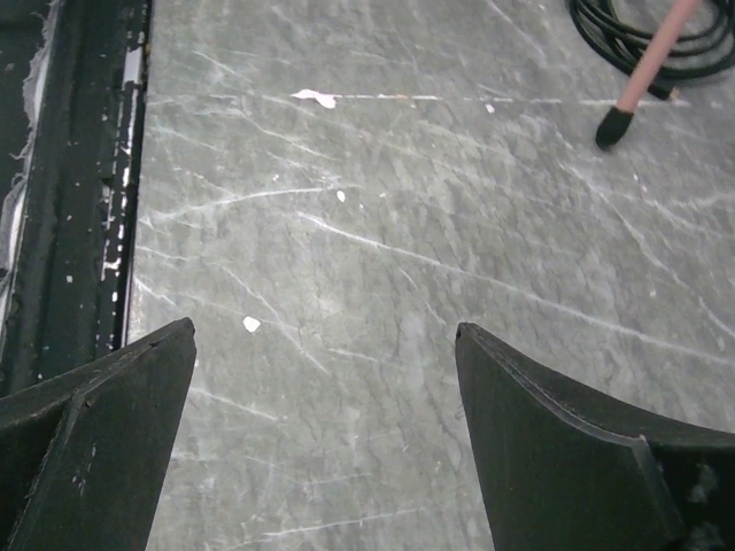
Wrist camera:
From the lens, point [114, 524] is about 96mm away.
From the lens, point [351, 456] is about 284mm away.
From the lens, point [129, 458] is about 102mm away.
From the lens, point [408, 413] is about 297mm away.
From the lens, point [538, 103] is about 397mm away.
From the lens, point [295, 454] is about 279mm away.
